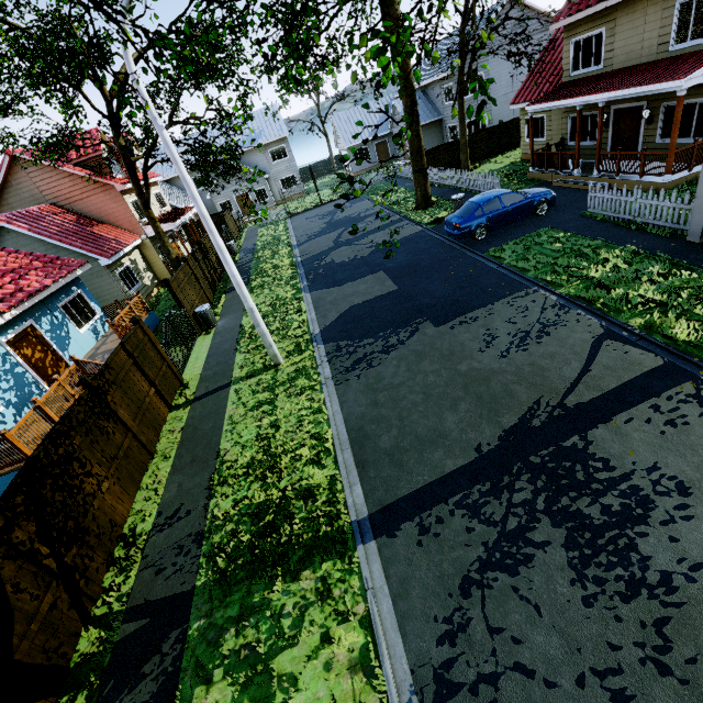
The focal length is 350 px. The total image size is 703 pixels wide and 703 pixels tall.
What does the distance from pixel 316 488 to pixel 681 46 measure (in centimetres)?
1897

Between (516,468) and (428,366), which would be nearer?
(516,468)

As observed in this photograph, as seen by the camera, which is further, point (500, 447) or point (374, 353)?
point (374, 353)

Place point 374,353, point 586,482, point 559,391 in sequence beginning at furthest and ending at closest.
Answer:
1. point 374,353
2. point 559,391
3. point 586,482

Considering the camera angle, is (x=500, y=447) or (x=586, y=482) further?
(x=500, y=447)

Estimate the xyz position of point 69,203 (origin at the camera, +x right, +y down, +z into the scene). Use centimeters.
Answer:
(-1698, -891, 2119)

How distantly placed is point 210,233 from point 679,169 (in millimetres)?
16130

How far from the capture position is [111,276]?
1900 centimetres

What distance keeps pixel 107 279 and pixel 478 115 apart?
2119cm

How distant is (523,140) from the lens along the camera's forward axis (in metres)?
23.0

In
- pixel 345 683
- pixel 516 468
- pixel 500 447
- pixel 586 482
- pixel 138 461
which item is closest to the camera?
pixel 345 683

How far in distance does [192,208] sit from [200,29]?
37.2 feet

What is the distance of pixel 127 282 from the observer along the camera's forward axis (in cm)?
2036

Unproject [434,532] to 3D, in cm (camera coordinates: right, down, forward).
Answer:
(131, 286, 556)

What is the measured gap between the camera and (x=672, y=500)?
4949 mm

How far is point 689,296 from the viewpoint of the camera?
816 cm

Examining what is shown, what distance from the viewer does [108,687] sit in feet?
16.4

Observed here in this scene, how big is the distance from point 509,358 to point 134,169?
63.2ft

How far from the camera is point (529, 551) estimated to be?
4.95 metres

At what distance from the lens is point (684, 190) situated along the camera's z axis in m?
12.4

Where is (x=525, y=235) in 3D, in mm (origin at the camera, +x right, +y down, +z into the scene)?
(6753, -4495, 13633)

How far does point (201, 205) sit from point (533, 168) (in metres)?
18.3

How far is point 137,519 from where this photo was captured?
7465mm
